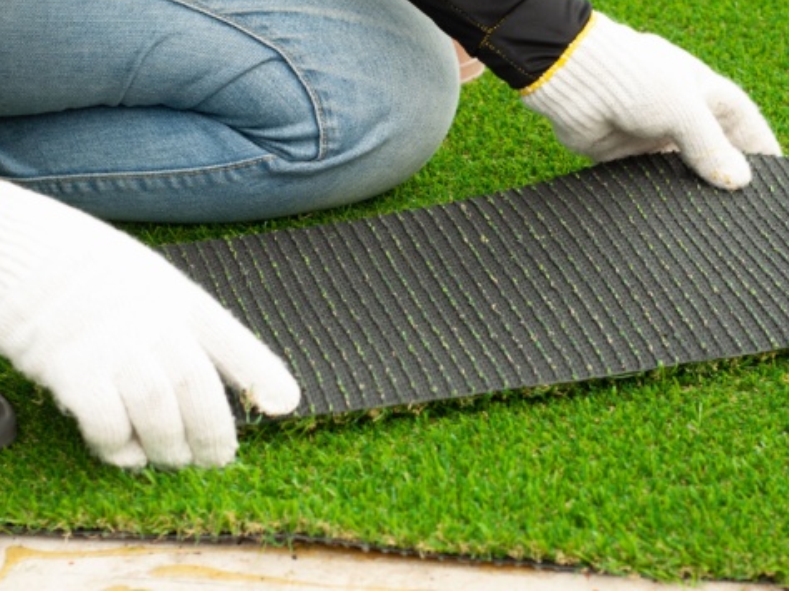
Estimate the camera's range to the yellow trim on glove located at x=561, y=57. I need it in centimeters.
157.0 centimeters
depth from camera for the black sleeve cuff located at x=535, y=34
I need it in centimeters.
156.2 centimeters
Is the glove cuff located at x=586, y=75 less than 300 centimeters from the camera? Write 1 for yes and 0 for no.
1
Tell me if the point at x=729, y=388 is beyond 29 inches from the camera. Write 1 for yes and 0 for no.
1
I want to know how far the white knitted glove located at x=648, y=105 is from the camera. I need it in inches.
62.3 inches
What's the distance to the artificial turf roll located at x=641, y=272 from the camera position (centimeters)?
155.9 centimeters
